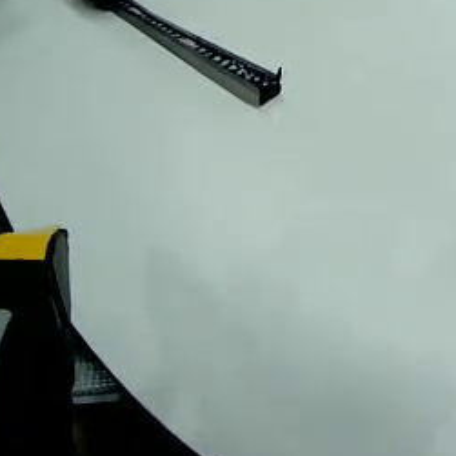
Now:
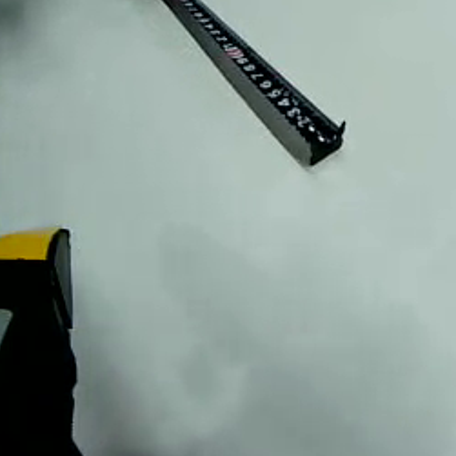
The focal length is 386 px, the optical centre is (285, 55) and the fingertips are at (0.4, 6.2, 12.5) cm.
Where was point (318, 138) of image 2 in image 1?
[262, 85]
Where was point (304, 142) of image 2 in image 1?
[253, 91]
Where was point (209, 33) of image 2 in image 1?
[164, 33]
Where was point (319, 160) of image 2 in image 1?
[266, 101]
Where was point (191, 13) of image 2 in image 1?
[147, 22]
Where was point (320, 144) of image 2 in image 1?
[264, 88]
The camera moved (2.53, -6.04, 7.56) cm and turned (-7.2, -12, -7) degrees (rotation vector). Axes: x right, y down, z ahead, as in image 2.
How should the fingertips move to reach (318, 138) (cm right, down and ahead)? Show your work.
In image 1: (262, 85)
Lens distortion: small
Corrected for the turn = (262, 85) rotated by (7.2, 12, 7) degrees = (343, 38)
Parallax in y = 38 - 138 = -100 px
Pixels from centre = 38 - 55 = -17 px
Depth = (focal length * move down - pixels from centre * move ahead) / parallax = (386 * (-6.04) - (-17) * 7.56) / (-100) = (-2331.44 - (-128.52)) / (-100) = -2202.92 / (-100) = 22.0 cm
Right of the camera = (x - centre x) * depth / focal length = (318 - 285) * 22.0 / 386 = 1.9 cm
Down from the camera = (y - centre y) * depth / focal length = (138 - 55) * 22.0 / 386 = 4.7 cm
Offset = (right, down, depth) - fingertips = (1.9, 4.7, 22.0) - (0.4, 6.2, 12.5) = (1.5, -1.5, 9.5) cm
Between the fingers? no
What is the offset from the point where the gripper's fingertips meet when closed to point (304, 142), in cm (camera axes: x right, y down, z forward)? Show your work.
In image 1: (253, 91)
Lens distortion: small
Corrected for the turn = (253, 91) rotated by (7.2, 12, 7) degrees = (333, 43)
Parallax in y = 43 - 142 = -99 px
Pixels from centre = 43 - 55 = -12 px
Depth = (focal length * move down - pixels from centre * move ahead) / parallax = (386 * (-6.04) - (-12) * 7.56) / (-99) = (-2331.44 - (-90.72)) / (-99) = -2240.72 / (-99) = 22.6 cm
Right of the camera = (x - centre x) * depth / focal length = (304 - 285) * 22.6 / 386 = 1.1 cm
Down from the camera = (y - centre y) * depth / focal length = (142 - 55) * 22.6 / 386 = 5.1 cm
Offset = (right, down, depth) - fingertips = (1.1, 5.1, 22.6) - (0.4, 6.2, 12.5) = (0.7, -1.1, 10.1) cm
Between the fingers? no
